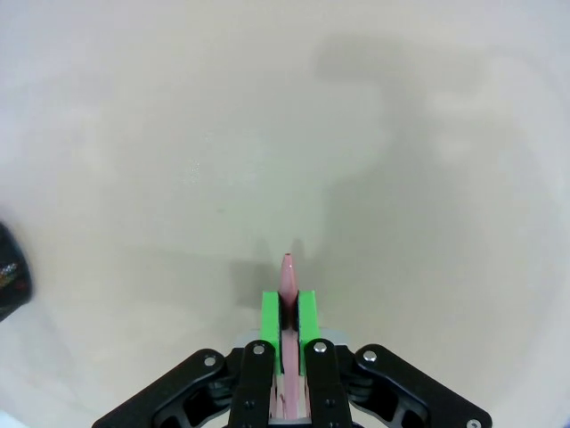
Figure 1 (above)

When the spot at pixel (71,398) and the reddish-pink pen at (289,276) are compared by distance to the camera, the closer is the reddish-pink pen at (289,276).
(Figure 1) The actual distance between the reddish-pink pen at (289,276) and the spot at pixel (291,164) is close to 5.3 cm.
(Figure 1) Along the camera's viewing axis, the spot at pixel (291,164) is 15.0 cm out.
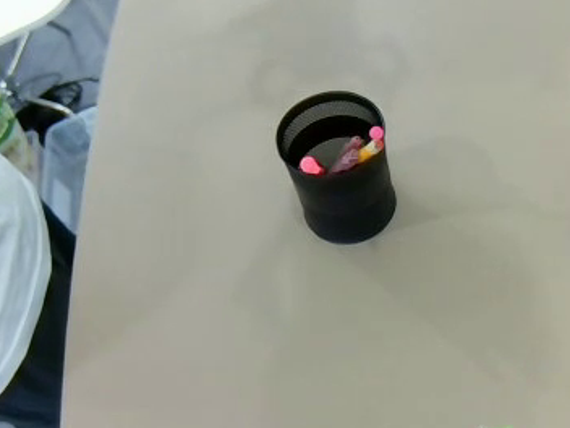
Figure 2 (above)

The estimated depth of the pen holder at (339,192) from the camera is 43.2 cm.
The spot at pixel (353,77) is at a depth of 59.8 cm.
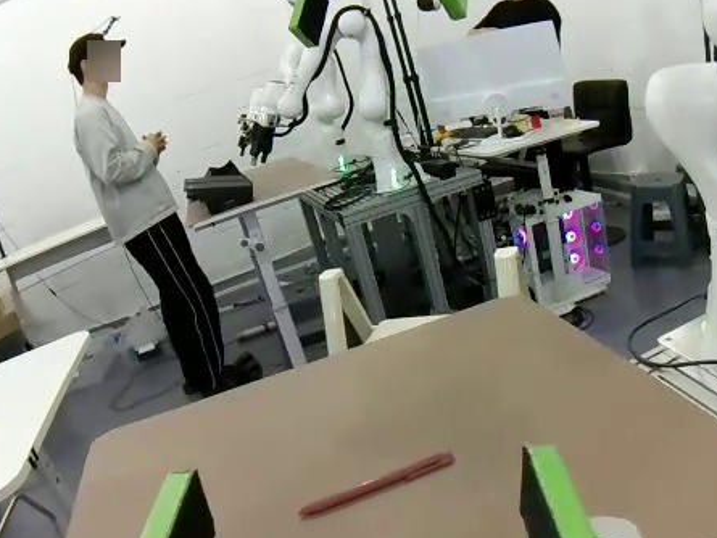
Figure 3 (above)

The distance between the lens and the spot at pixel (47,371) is 96.1 cm.
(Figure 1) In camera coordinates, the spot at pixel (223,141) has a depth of 15.0 cm.
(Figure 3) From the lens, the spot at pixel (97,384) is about 322.7 cm away.
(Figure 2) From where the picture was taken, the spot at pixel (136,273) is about 53.7 cm away.
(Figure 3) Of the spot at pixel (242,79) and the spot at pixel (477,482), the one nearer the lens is the spot at pixel (477,482).
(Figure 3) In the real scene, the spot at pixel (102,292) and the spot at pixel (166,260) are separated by 169.5 cm, point to point.
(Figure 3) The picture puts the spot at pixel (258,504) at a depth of 49.1 cm.
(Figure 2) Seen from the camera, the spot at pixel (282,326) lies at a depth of 47.2 cm.
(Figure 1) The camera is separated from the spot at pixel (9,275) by 17.6 cm.
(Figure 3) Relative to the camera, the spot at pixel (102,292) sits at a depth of 373.5 cm.
